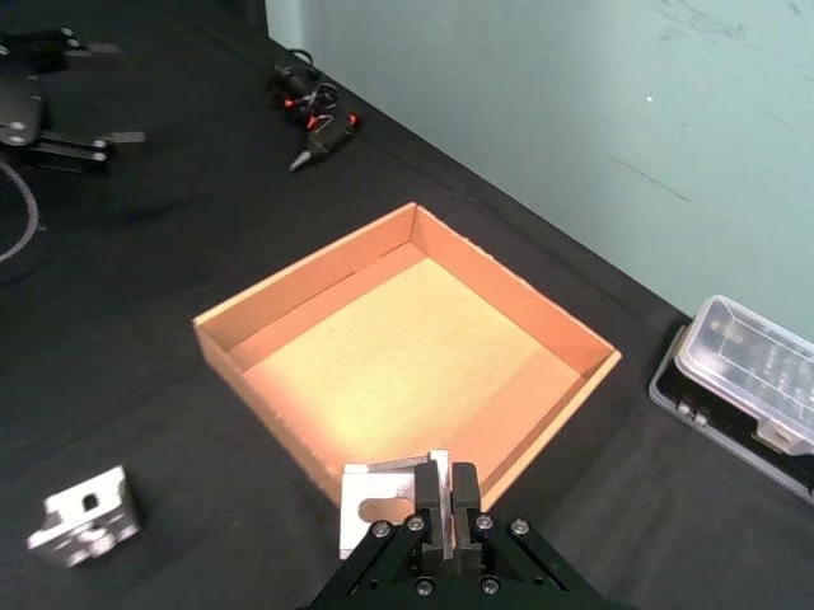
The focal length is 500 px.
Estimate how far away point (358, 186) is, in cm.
48.8
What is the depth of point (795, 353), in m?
0.359
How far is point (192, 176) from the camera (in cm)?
45.8
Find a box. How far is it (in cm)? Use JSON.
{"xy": [397, 343], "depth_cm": 36.9}
